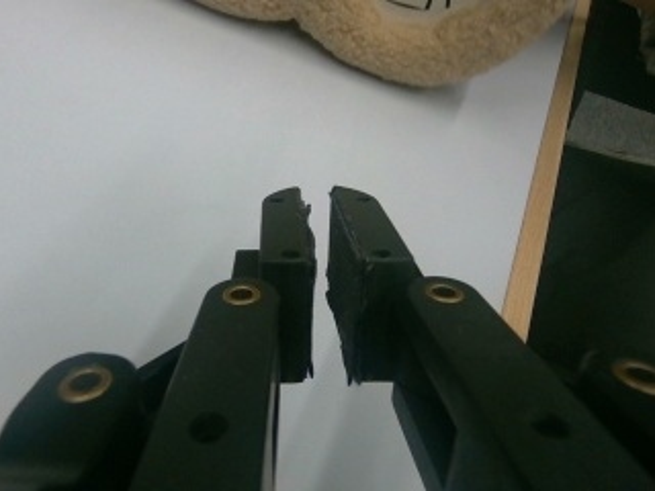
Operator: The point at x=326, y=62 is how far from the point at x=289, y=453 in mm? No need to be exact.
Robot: Roughly 191 mm in a straight line.
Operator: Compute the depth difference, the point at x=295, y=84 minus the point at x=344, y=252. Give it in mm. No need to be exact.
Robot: The gap is 126 mm.
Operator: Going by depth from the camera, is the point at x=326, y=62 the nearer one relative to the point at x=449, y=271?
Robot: no
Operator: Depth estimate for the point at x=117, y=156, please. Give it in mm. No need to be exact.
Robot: 174 mm or so.
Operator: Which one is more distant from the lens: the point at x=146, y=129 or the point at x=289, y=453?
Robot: The point at x=146, y=129 is further away.
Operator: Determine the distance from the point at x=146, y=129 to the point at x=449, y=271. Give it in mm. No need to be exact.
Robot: The distance is about 141 mm.
